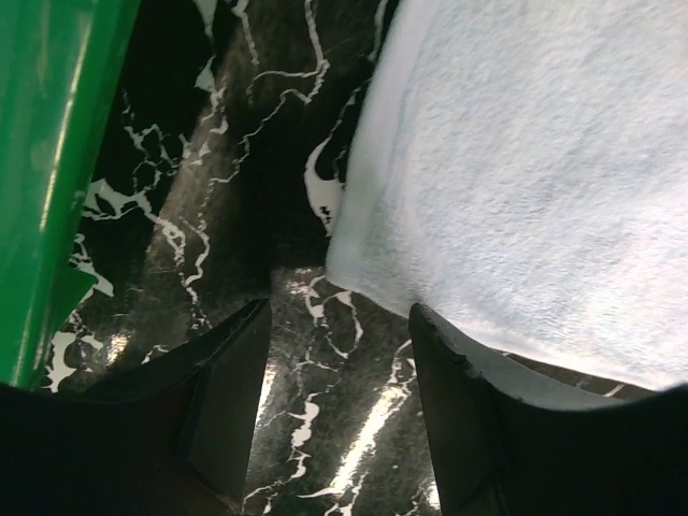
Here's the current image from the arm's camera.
Prompt: What distance separates the point at (183, 208) from the point at (550, 383)?
[A] 0.8 in [B] 4.6 in [C] 2.6 in [D] 1.4 in
Response: [B] 4.6 in

Prompt: How much more depth does the point at (244, 217) have than the point at (550, 383)?
[A] 14.1 in [B] 7.9 in [C] 2.5 in [D] 4.4 in
Response: [C] 2.5 in

Prompt: depth from camera for the point at (198, 204)
[A] 5.5 in [B] 2.5 in
Response: [A] 5.5 in

Prompt: Give me the range from the camera to the point at (183, 208).
[A] 5.5 in [B] 26.0 in [C] 9.2 in [D] 15.4 in
Response: [A] 5.5 in

Prompt: Which one is less deep in the scene, the point at (467, 41) or the point at (217, 357)?
[A] the point at (467, 41) [B] the point at (217, 357)
Response: [B] the point at (217, 357)

